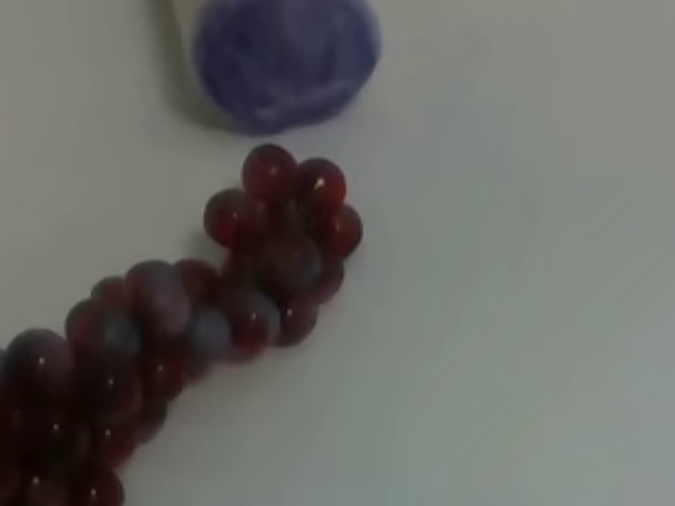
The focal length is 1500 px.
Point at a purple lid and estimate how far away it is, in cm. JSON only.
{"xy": [288, 33], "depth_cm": 50.5}
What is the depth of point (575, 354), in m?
0.479
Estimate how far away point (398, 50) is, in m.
0.563
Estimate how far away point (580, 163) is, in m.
0.529
